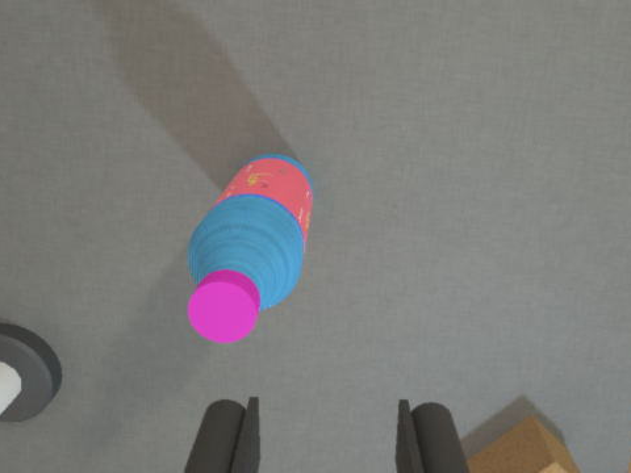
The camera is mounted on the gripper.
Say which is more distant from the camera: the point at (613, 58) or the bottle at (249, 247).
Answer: the point at (613, 58)
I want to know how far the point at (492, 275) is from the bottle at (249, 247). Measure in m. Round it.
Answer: approx. 0.25 m
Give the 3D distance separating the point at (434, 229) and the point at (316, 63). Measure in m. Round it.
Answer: approx. 0.16 m
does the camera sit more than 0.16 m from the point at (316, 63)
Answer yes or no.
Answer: yes
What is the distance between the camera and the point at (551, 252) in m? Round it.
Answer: approx. 0.43 m
